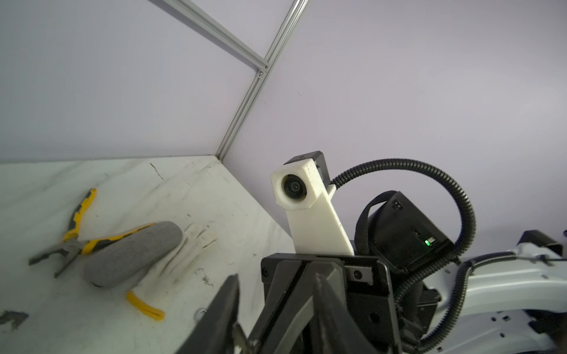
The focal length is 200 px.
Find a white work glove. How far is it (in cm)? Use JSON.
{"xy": [152, 295], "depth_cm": 33.5}
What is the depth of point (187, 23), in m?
0.462
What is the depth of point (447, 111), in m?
0.532
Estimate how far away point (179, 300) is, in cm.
36.1
